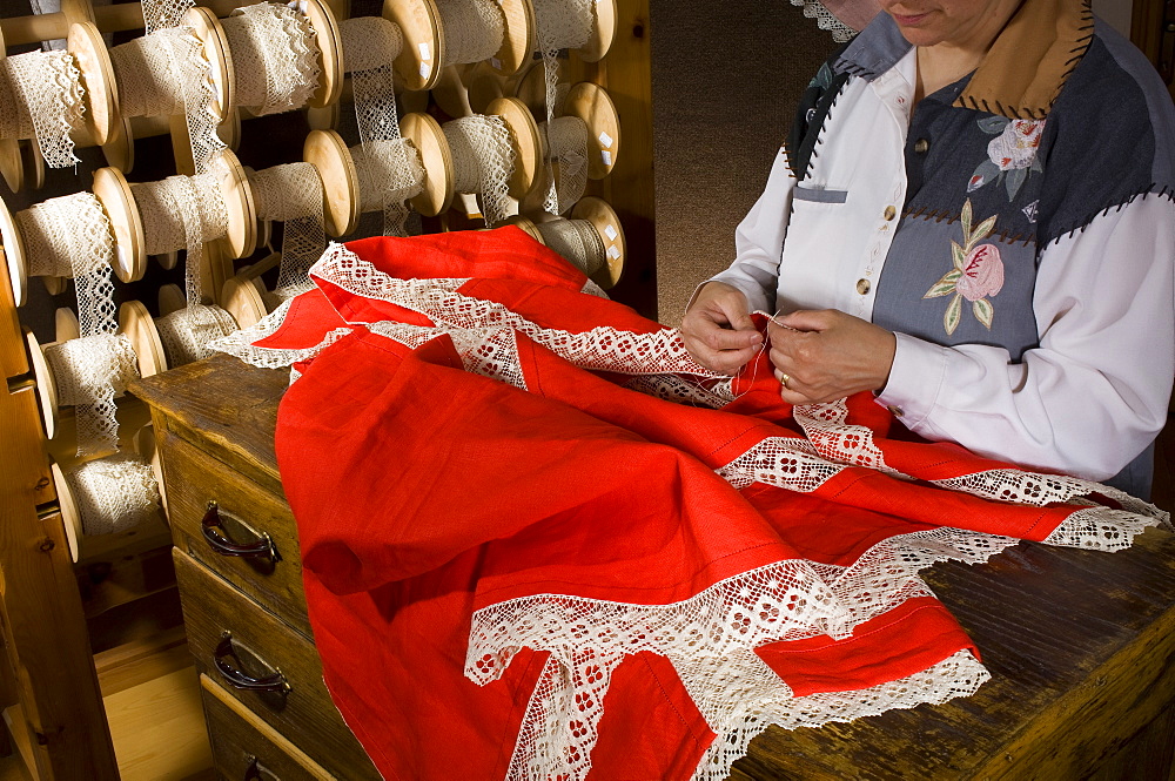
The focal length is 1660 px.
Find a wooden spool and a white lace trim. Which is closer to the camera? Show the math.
Wooden spool: pixel (134, 222), depth ≈ 167.1 cm
White lace trim: pixel (494, 317), depth ≈ 150.9 cm
Compare the depths: 150.9 < 167.1
Answer: white lace trim
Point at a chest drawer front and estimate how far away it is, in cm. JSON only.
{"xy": [235, 530], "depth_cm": 154.0}
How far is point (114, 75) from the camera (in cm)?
160.7
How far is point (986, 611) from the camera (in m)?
1.190
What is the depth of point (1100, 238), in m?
1.312
